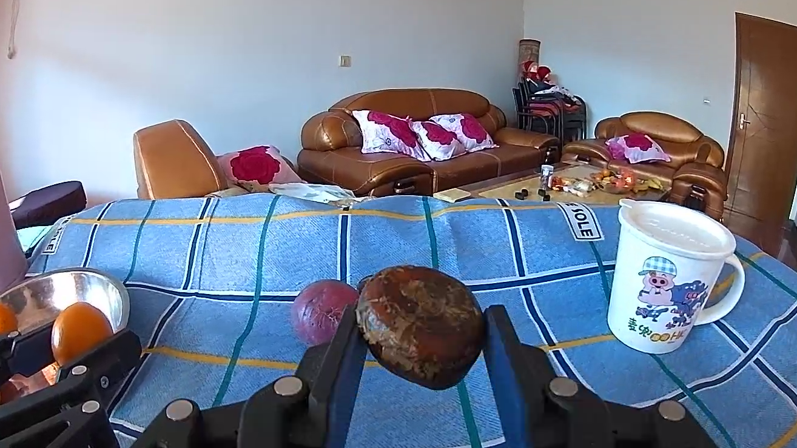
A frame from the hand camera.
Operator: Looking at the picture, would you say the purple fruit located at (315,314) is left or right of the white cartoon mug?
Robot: Left
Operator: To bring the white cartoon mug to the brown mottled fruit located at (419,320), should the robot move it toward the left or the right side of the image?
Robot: Left
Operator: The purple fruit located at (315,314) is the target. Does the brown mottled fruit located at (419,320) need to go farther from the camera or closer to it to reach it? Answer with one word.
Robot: Farther
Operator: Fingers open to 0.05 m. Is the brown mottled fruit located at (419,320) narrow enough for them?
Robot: Yep
